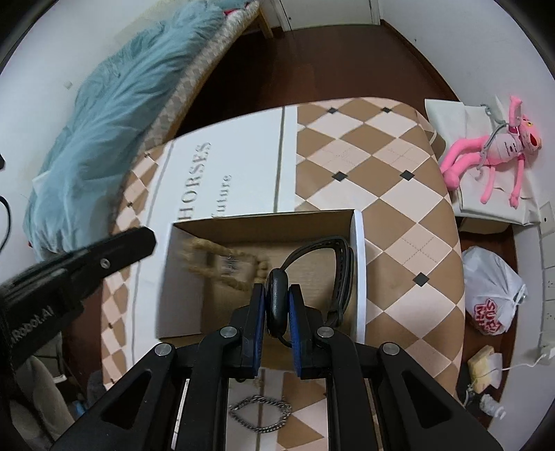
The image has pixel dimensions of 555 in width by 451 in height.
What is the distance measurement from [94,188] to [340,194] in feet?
1.473

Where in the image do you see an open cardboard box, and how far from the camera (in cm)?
(357, 264), 13.6 cm

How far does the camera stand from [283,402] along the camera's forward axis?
0.178m

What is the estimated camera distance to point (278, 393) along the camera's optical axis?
184 mm

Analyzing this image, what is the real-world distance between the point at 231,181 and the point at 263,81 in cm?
115.6

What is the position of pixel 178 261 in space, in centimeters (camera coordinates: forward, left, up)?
(20.6, 10.0, -2.6)

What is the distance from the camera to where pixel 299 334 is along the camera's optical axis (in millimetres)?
80

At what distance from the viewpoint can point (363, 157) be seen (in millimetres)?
234

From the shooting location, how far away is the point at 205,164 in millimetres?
312

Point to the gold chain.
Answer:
(222, 264)

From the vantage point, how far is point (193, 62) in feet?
1.766

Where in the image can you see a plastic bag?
[493, 291]

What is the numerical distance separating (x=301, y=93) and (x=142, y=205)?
3.220ft

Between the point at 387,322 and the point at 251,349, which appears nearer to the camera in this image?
the point at 251,349

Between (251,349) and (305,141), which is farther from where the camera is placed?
(305,141)

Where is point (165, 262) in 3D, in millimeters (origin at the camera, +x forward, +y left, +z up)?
(187, 107, -25)

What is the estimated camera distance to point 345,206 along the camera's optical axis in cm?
22.4

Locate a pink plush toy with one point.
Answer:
[493,149]

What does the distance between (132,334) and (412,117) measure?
1.787ft

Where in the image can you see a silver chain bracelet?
[260, 415]

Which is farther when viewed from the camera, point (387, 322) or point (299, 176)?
point (299, 176)

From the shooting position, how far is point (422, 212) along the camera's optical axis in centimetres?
19.4
